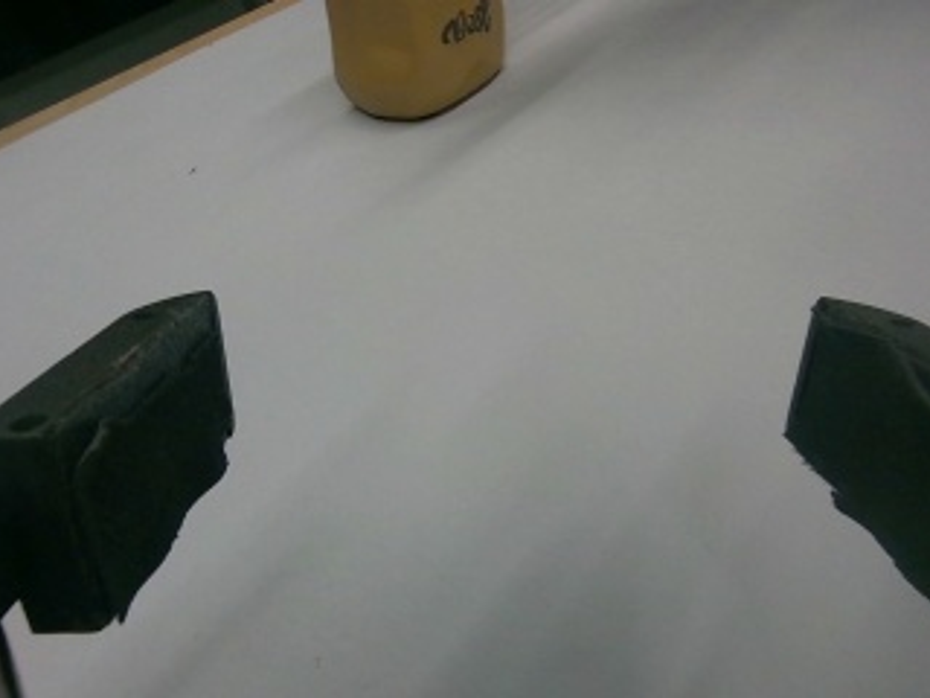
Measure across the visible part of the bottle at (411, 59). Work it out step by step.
Real size ~ 7.7 cm
Edges: (335, 59), (501, 59)
Size in pixels = 501 - 335 = 166 px
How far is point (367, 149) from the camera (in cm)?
28.1
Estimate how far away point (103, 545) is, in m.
0.069
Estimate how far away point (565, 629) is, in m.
0.126
